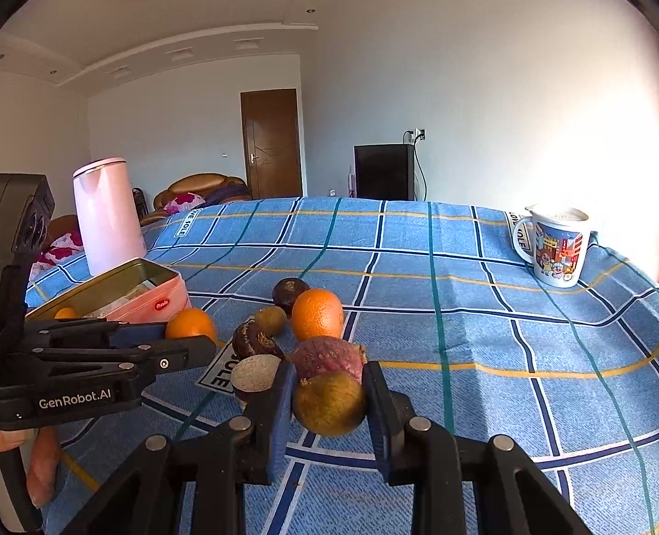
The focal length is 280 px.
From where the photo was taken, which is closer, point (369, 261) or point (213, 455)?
point (213, 455)

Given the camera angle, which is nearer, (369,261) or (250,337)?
(250,337)

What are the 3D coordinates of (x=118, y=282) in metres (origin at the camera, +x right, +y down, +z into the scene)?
(-0.288, 0.013, 0.308)

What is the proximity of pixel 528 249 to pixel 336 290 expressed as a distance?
0.311 metres

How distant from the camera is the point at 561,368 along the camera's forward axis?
16.2 cm

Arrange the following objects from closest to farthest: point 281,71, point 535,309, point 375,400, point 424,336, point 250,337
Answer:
point 375,400 → point 250,337 → point 424,336 → point 535,309 → point 281,71

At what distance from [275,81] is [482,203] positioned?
4031 millimetres

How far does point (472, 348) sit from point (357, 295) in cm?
13.4

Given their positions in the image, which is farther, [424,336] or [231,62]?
[231,62]

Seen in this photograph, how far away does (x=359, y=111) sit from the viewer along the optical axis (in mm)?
2333

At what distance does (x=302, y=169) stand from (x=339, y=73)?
2.106 m

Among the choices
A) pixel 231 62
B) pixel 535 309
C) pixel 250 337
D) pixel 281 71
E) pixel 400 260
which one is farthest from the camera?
pixel 281 71

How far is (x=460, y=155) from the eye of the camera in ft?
4.378

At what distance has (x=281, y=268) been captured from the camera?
368 mm

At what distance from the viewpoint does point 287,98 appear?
13.063 ft

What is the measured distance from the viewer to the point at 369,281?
32.4 centimetres

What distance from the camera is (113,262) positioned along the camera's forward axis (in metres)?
0.422

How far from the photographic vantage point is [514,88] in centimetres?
86.2

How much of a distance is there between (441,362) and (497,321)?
8.8 centimetres

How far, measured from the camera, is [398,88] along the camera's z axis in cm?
170.3

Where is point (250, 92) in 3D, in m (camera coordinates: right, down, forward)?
(-1.220, -2.809, 3.749)

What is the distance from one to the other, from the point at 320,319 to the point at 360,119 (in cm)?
260.1

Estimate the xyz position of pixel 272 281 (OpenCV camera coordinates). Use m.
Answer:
(-0.068, 0.016, 0.335)
